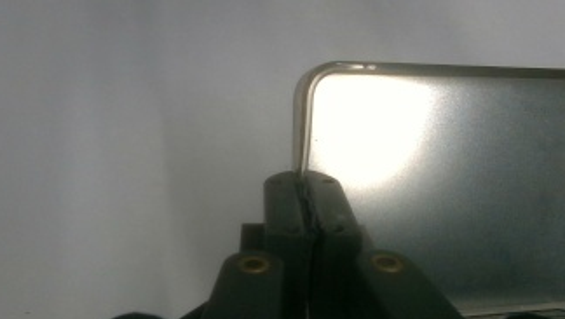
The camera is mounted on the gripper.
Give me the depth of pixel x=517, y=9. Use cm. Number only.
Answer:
32.4
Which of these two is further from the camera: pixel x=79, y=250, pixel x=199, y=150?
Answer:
pixel x=199, y=150
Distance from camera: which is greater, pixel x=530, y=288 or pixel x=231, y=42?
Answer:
pixel x=231, y=42
